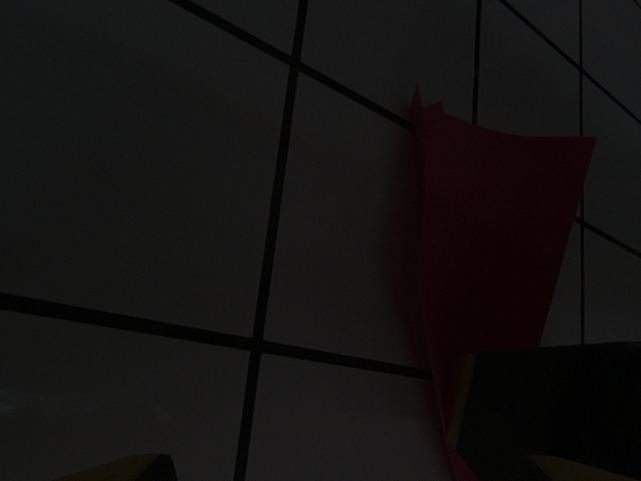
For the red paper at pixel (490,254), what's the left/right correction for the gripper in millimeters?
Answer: 64 to the right
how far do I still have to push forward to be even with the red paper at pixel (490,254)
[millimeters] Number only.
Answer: 147
